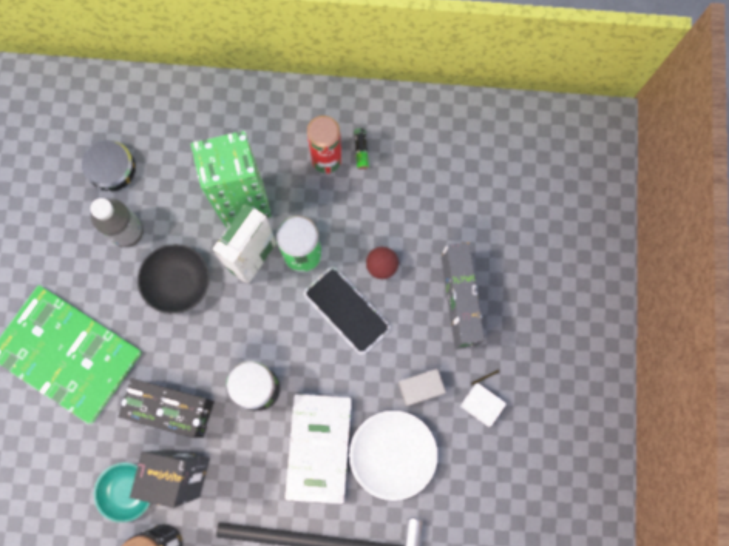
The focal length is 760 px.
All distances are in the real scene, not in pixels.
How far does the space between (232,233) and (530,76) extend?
2.114ft

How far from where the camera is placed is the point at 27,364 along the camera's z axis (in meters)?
1.265

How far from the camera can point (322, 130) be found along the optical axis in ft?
4.041

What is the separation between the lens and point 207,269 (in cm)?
128.3

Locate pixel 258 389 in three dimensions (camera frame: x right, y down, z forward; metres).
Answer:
(-0.162, 0.179, 1.167)

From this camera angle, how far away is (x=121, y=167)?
1.319 meters

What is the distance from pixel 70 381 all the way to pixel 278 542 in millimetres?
432

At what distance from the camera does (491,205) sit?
1.348 m

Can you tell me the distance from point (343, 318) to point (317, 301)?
0.176ft

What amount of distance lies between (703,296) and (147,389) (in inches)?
33.06

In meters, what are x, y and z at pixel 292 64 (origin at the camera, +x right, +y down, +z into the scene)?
(-0.134, -0.389, 1.439)

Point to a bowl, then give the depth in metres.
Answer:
(393, 455), 1.250 metres

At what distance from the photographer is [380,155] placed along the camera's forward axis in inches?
53.78

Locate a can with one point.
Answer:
[252, 386]

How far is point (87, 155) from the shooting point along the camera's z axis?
52.08 inches

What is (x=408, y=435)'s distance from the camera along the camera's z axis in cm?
125.6
